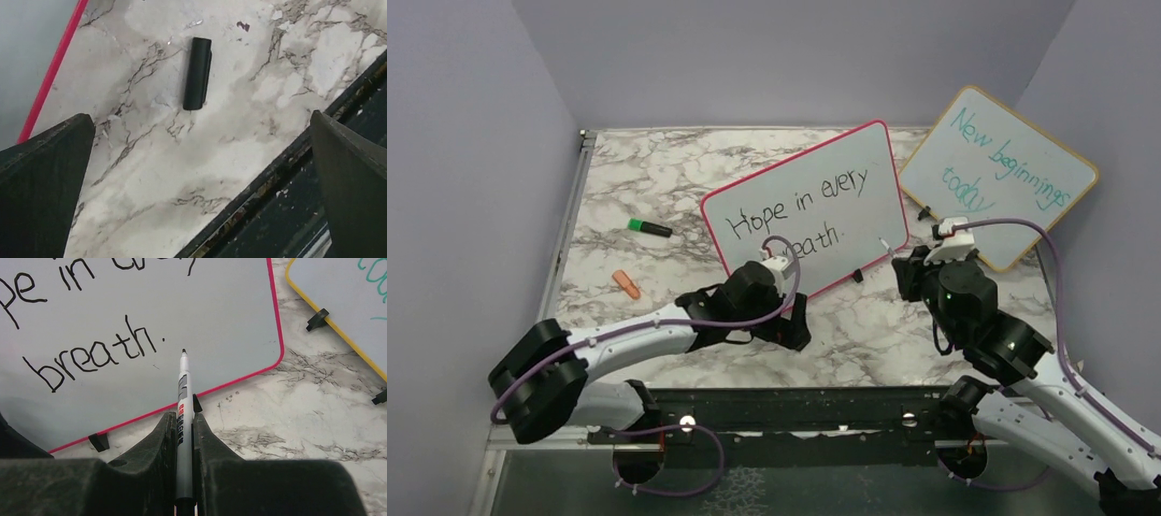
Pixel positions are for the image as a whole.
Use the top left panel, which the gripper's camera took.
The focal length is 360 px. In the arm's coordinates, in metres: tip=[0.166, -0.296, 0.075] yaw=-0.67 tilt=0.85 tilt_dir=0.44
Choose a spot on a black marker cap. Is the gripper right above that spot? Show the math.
Black marker cap: pixel (198, 73)
Going straight down, the gripper lands at: (154, 96)
Offset right in the image: about 0.023 m
Offset up in the image: about 0.013 m
Image right, in the arm's axes = (cos(yaw), sin(yaw)) = (cos(-0.67), sin(-0.67)) = (0.784, -0.621)
Image up, in the arm's axes = (-sin(yaw), cos(yaw)) = (0.621, 0.784)
Move = offset right * image right + offset up * image up = 0.023 * (0.784, -0.621) + 0.013 * (0.621, 0.784) = (0.026, -0.004) m
Target = tip + move = (0.166, -0.296) + (0.026, -0.004) = (0.192, -0.300) m
Distance to move = sqrt(0.026^2 + (-0.004)^2) = 0.026 m
Lined up (within 0.02 m)? 0.026 >= 0.02, so no
